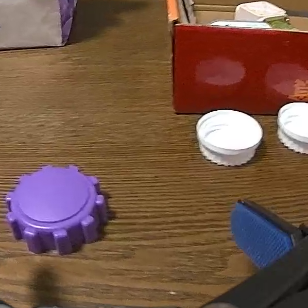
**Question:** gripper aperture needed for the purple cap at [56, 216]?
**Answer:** approx. 0.051 meters

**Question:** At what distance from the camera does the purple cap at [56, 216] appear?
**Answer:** approx. 0.183 meters

